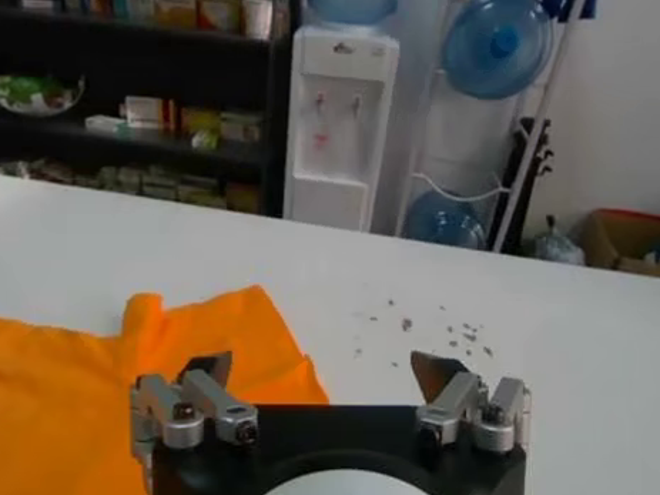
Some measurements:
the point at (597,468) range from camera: 32 cm.
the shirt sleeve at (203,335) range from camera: 38 cm.
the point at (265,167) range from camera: 159 cm.
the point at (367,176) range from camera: 151 cm.
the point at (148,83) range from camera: 176 cm.
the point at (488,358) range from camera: 39 cm.
